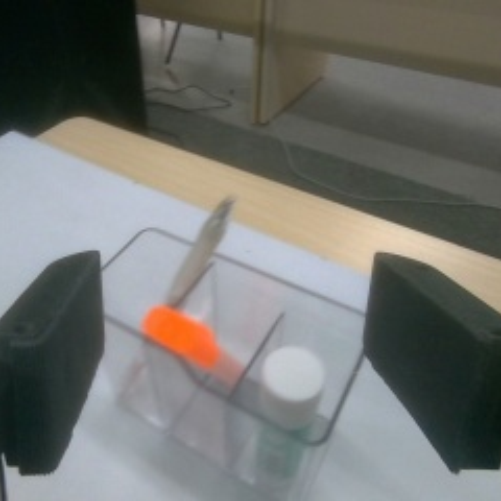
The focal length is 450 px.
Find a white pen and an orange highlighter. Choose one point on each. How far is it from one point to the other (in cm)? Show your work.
White pen: pixel (213, 228), depth ~ 21.9 cm
Orange highlighter: pixel (176, 330), depth ~ 19.5 cm
Offset in the image plane ~ 4.8 cm
Depth offset = 21.9 - 19.5 = 2.4 cm
Distance = sqrt(offset in the image plane**2 + depth offset**2) = sqrt(4.8**2 + 2.4**2) = 5.4 cm
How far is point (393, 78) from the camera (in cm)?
206.9
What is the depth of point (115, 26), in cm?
123.1
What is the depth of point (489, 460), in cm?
7.1
